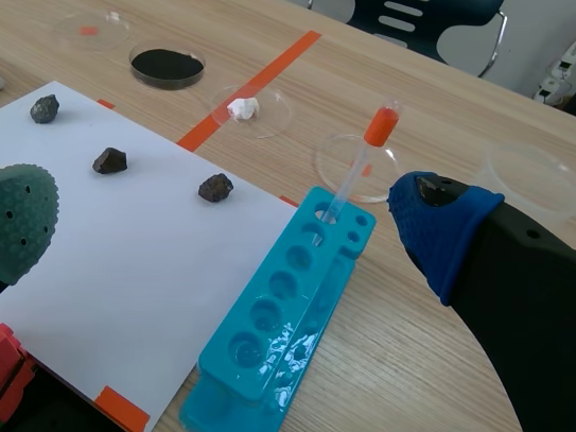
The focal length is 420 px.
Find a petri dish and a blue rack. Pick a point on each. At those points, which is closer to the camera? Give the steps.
Petri dish: pixel (166, 65), depth ≈ 49.1 cm
Blue rack: pixel (252, 363), depth ≈ 20.8 cm
Compare the depths: 20.8 < 49.1
Closer to the camera: blue rack
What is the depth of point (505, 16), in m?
1.064
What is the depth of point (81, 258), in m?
0.307
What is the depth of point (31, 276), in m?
0.291
